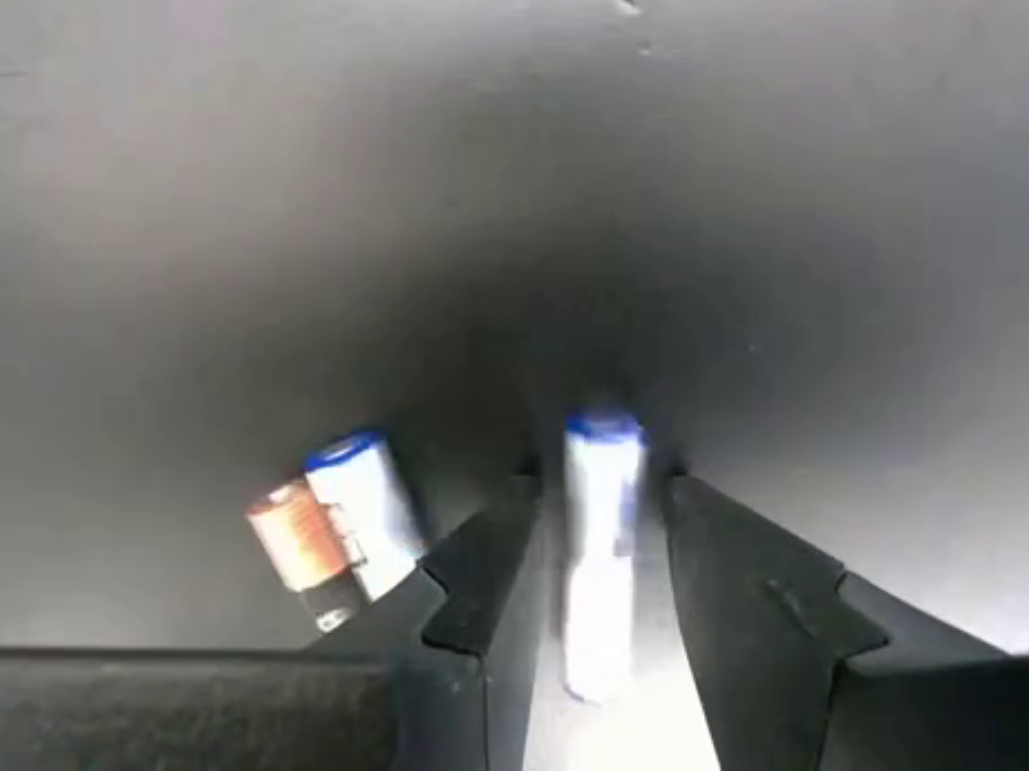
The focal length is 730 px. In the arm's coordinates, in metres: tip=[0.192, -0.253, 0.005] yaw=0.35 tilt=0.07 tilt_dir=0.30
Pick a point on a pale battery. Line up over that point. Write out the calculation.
Pale battery: at (598, 553)
Spot straight below the gripper: (603, 501)
Gap right in the picture ≈ -0.001 m
Gap up in the picture ≈ -0.006 m
Picture right, in the arm's axes = (cos(yaw), sin(yaw)) = (cos(0.35), sin(0.35)) = (0.939, 0.343)
Picture up, in the arm's axes = (-sin(yaw), cos(yaw)) = (-0.343, 0.939)
Move = gap right * picture right + gap up * picture up = -0.001 * (0.939, 0.343) + (-0.006) * (-0.343, 0.939) = (0.001, -0.006) m
Target = tip + move = (0.192, -0.253) + (0.001, -0.006) = (0.193, -0.259) m
Length of the move = sqrt(0.001^2 + (-0.006)^2) = 0.006 m
Lined up before moving (within 0.02 m)? 0.006 < 0.02, so yes
